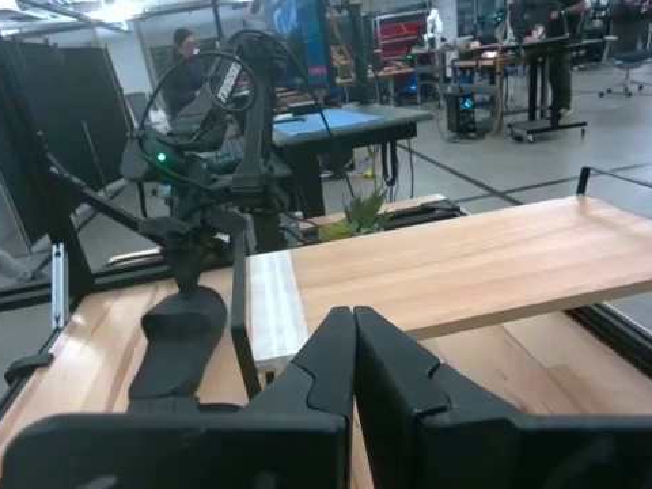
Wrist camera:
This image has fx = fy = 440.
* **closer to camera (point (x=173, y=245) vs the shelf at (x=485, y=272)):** shelf at (x=485, y=272)
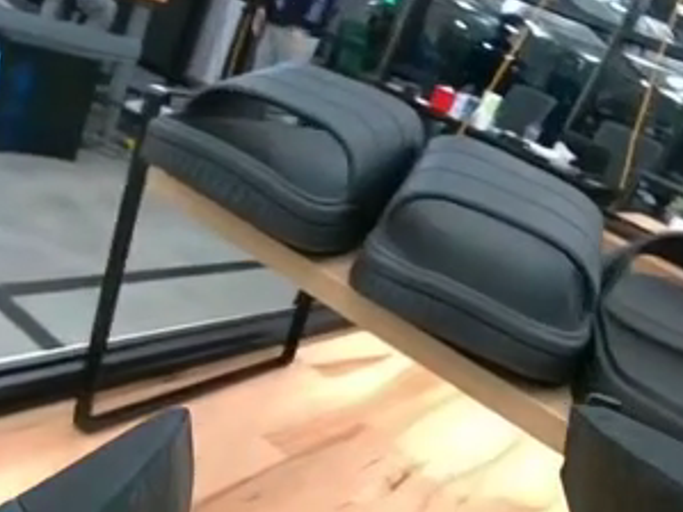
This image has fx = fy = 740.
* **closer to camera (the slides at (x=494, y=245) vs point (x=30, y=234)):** slides at (x=494, y=245)
